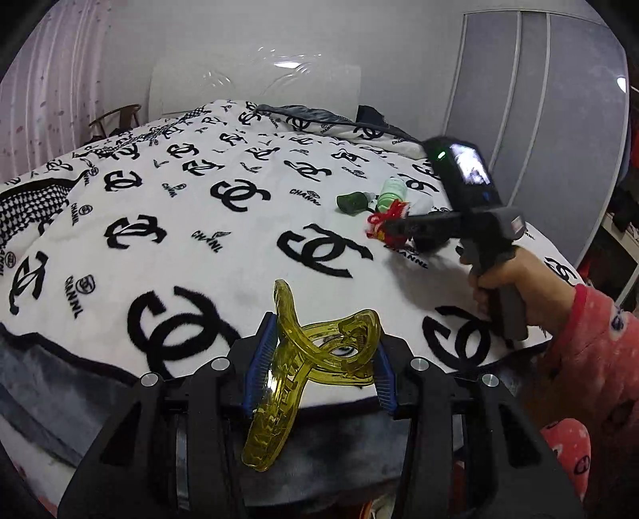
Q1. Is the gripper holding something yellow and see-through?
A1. Yes, it is

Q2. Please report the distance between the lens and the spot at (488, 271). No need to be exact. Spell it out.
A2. one hundred ninety-nine millimetres

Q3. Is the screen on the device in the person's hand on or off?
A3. On

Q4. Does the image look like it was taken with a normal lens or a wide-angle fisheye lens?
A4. A wide-angle fisheye lens

